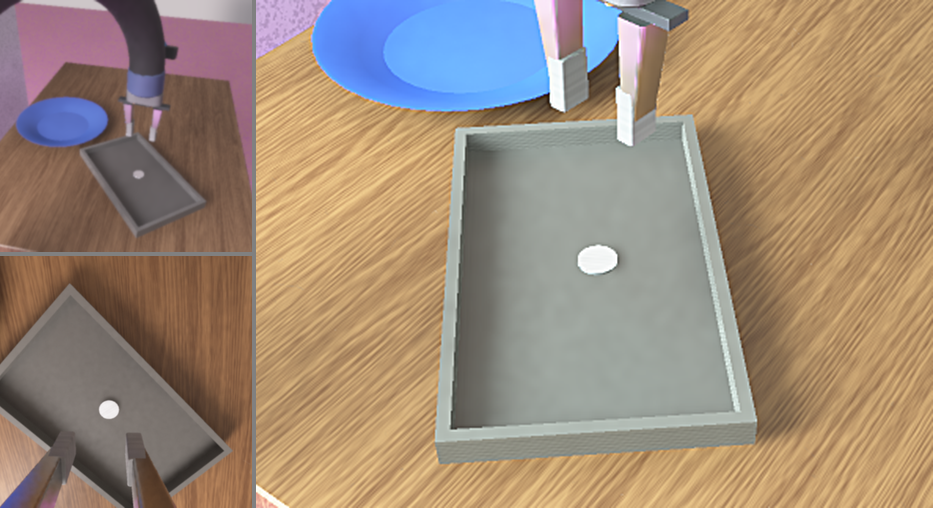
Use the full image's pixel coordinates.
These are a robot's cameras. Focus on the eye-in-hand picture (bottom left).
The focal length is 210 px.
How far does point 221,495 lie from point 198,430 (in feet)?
0.35

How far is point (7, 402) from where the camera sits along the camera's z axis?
234mm

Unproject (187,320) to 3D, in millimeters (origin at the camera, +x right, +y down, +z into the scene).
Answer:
(64, -64, 225)

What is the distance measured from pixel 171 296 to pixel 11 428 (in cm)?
23.9

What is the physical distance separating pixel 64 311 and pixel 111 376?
0.279ft

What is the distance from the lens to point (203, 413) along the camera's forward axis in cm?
25.5

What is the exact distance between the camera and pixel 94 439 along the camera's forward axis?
9.96 inches

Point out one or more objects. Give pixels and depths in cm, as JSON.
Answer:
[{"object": "coin", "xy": [109, 409], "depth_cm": 24.1}, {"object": "tray", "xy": [74, 391], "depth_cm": 23.5}]

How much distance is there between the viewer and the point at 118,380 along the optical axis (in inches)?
9.24

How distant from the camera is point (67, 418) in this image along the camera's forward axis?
24.4cm

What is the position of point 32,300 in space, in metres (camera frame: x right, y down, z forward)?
(-0.096, -0.084, 0.210)

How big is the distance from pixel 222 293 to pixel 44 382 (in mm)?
210

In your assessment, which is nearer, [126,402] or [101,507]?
[126,402]

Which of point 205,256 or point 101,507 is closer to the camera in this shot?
point 205,256

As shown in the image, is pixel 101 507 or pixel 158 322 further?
pixel 101 507

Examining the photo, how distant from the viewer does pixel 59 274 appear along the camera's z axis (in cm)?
20.5

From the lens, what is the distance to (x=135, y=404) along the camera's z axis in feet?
0.80

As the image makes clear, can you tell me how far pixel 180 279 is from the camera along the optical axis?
21.3 centimetres
